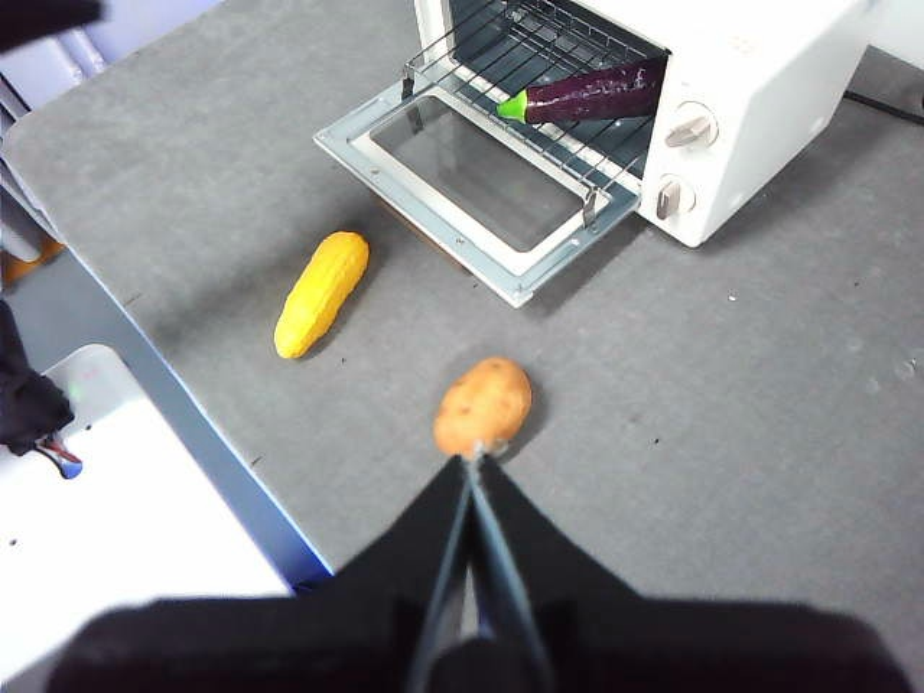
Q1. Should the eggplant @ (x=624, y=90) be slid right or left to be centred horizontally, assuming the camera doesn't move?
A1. Left

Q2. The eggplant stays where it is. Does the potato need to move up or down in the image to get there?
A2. Up

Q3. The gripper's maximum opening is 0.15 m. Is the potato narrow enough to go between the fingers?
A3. Yes

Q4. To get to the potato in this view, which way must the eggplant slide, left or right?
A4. Left

